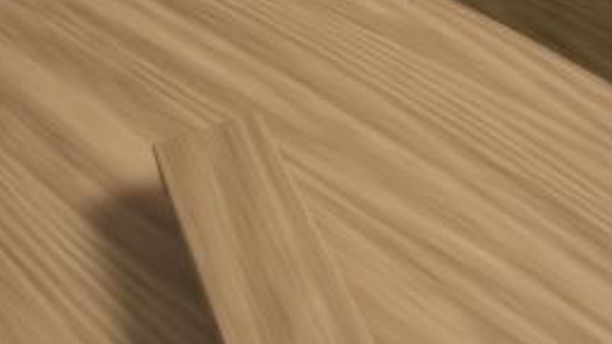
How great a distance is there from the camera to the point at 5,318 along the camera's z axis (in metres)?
0.219

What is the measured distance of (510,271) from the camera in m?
0.238

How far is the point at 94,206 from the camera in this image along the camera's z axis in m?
0.250

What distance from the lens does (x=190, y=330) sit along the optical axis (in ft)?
0.724

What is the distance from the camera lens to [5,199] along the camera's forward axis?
0.251 metres

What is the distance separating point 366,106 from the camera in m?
0.285

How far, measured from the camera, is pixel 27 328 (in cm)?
21.7

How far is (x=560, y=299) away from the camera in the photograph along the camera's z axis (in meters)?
0.231
